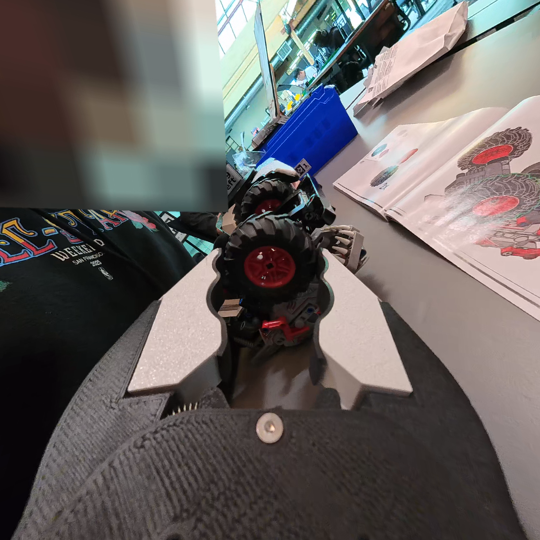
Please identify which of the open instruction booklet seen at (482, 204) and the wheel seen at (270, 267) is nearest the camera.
The wheel is closer to the camera.
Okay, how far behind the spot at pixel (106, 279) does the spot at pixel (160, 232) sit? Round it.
Roughly 10cm.
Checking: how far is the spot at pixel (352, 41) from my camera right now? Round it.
Its depth is about 243cm.
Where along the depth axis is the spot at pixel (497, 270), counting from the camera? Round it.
The camera is 13cm from the spot at pixel (497, 270).
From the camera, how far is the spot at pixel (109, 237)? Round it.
About 25cm.
